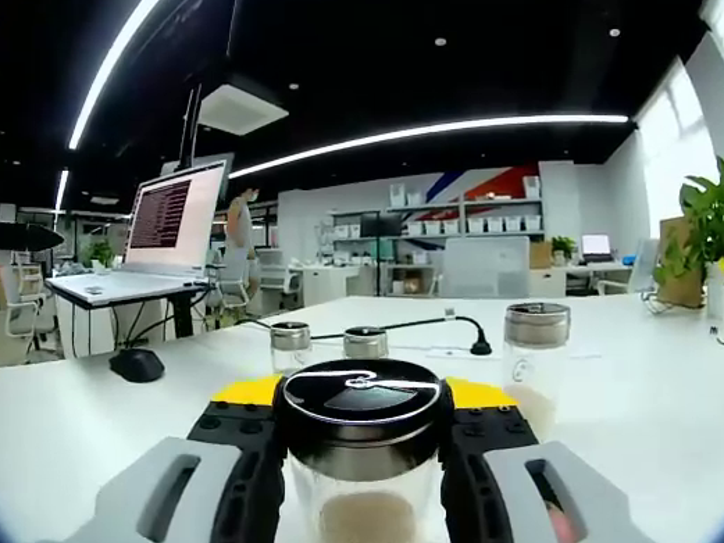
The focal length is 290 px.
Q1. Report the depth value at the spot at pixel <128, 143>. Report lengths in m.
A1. 0.57 metres.

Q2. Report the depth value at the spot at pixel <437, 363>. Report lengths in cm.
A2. 42 centimetres.

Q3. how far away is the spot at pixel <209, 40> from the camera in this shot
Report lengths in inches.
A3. 14 inches.

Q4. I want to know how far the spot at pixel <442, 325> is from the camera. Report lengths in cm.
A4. 66 centimetres.

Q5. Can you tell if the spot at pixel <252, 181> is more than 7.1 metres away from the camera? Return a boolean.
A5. False

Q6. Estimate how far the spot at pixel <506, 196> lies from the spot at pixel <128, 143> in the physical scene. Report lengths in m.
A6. 5.22 metres.

